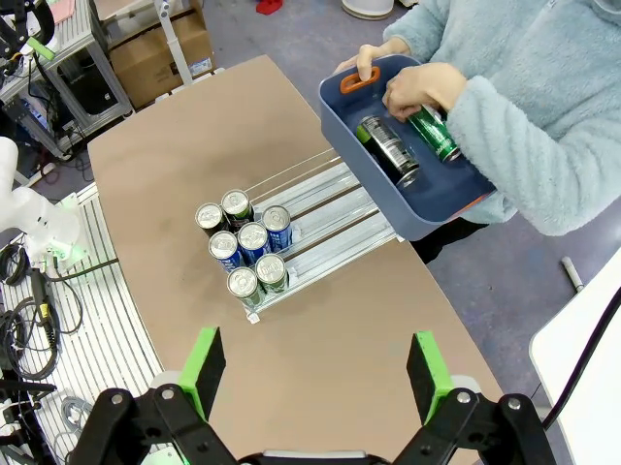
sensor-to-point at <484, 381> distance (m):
0.66
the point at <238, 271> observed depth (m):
0.58
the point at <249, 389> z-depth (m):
0.65
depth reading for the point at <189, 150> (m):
0.83
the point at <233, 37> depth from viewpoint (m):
2.15
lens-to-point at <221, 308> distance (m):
0.71
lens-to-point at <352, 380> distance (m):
0.66
